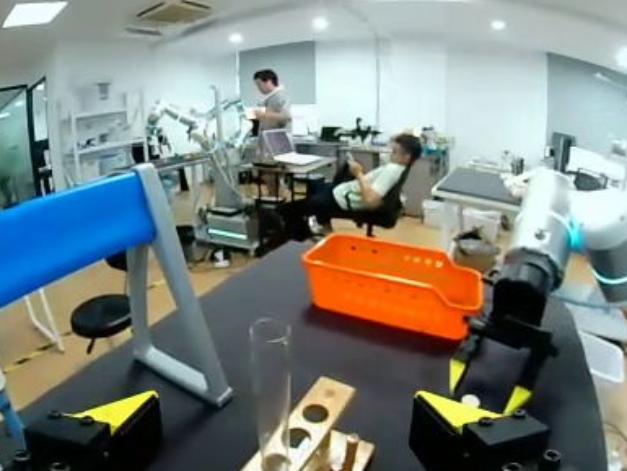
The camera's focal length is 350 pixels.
Which is nearer in depth, point 401,222 or point 269,59? Answer in JSON.
Answer:
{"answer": "point 401,222"}
Tell me the distance from the viewpoint to point 150,66. Answer in m. Answer in JSON.
Answer:
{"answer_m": 4.53}
How far apart are point 518,206 and point 52,131 in real space, point to point (m)? Answer in JSON.
Answer:
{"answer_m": 5.06}
is point 65,382 behind point 293,160 depth-wise
Answer in JSON.
Answer:
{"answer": false}
How far off is point 518,206 from whoever took this picture (m)? Answer in JSON.
Answer:
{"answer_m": 1.52}
Straight-line distance, point 65,382 to point 150,66 (m)? Answer in JSON.
Answer:
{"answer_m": 5.52}
Tell me how far into the scene point 52,131 sits, measured from the camera. Answer in m. Answer in JSON.
Answer:
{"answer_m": 3.52}
